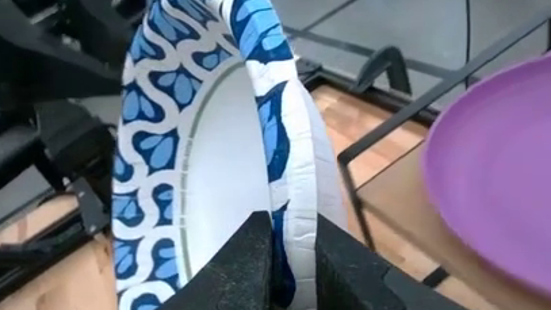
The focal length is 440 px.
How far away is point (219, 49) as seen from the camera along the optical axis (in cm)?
17.6

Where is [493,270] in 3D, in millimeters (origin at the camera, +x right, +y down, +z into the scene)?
(108, 57, 224)

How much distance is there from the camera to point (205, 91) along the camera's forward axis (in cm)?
19.1

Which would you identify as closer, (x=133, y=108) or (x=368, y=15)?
(x=133, y=108)

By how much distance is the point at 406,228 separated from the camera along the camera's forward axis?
10.44 inches

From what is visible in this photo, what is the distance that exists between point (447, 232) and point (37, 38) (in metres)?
0.244

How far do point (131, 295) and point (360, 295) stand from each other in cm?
15.9

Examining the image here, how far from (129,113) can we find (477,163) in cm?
20.3

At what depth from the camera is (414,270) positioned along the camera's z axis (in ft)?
1.343

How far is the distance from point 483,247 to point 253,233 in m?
0.161

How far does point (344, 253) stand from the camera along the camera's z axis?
81 mm

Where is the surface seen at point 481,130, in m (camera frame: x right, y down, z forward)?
(0.131, -0.016, 0.288)

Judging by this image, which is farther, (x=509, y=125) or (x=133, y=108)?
(x=509, y=125)

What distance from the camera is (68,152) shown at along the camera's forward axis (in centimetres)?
54.1

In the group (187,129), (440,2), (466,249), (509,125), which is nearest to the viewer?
(187,129)

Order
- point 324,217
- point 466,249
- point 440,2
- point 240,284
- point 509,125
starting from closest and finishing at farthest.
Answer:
point 240,284 → point 324,217 → point 466,249 → point 509,125 → point 440,2

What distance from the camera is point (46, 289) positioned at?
0.561 metres

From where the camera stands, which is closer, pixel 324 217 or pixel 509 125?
pixel 324 217

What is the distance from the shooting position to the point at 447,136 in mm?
280

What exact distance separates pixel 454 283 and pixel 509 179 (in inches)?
6.16

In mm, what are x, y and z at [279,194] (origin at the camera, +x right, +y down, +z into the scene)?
(1, 9, 97)

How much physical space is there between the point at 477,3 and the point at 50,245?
2621 mm

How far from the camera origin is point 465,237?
0.216 metres
